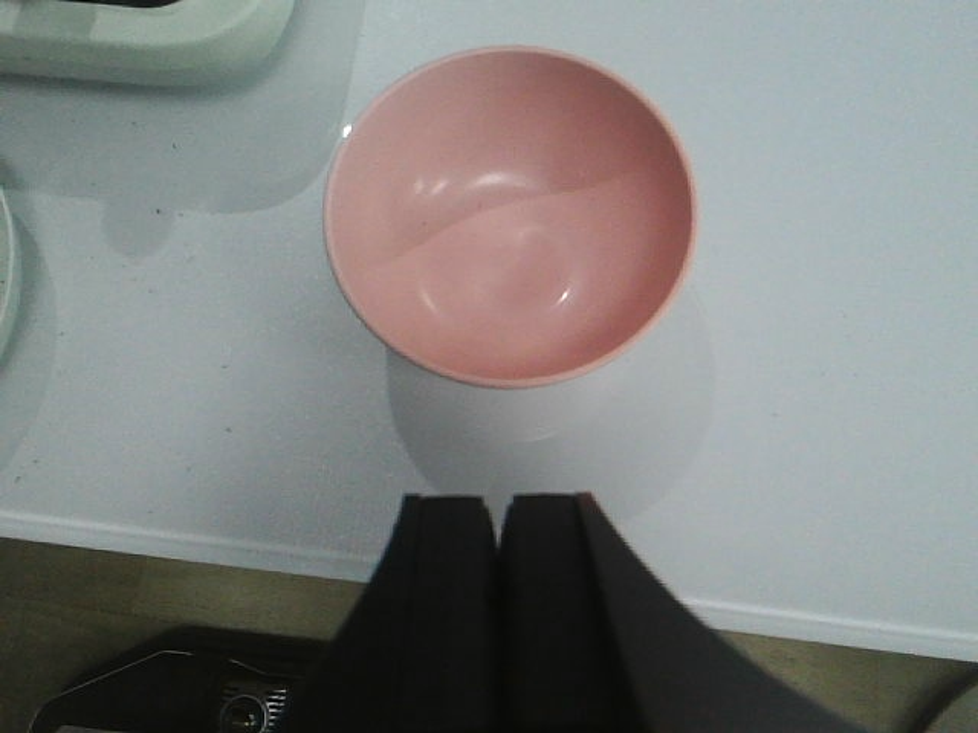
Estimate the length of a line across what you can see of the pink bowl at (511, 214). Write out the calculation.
True size ≈ 13.4 cm
Edges: (326, 216), (693, 216)
Size in the image = 693 - 326 = 367 px
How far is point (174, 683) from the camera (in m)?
0.936
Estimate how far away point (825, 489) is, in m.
0.298
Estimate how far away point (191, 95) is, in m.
0.356
